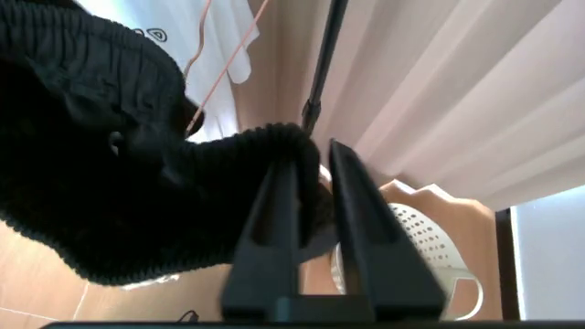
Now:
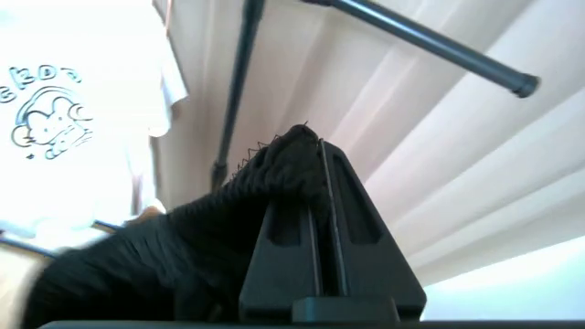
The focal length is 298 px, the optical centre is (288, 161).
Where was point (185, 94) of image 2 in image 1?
[257, 34]
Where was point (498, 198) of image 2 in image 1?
out of view
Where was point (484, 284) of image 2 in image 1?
out of view
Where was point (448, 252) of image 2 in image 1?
[550, 168]
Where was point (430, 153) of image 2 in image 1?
[544, 56]
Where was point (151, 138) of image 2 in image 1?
[230, 86]
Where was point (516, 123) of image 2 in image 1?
out of view
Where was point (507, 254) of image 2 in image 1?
out of view
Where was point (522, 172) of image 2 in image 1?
out of view
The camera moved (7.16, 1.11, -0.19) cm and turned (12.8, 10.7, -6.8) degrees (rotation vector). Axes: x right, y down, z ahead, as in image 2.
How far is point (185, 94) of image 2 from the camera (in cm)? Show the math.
In image 1: (257, 34)
Lens distortion: small
Corrected for the turn = (257, 34) rotated by (-12.8, -10.7, 6.8) degrees = (214, 98)
Disparity in x = 214 − 185 = 29 px
Pixels from centre = 214 − 288 = -74 px
Depth = (focal length × move right − pixels from centre × move ahead) ÷ disparity = (298 × 7.16 − (-74) × (-0.19)) ÷ 29 = (2133.68 − 14.06) ÷ 29 = 2119.62 ÷ 29 = 73.1 cm
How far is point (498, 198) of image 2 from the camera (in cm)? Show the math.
In image 1: out of view, so can't triangulate
Depth by eye ≈ 78.1 cm
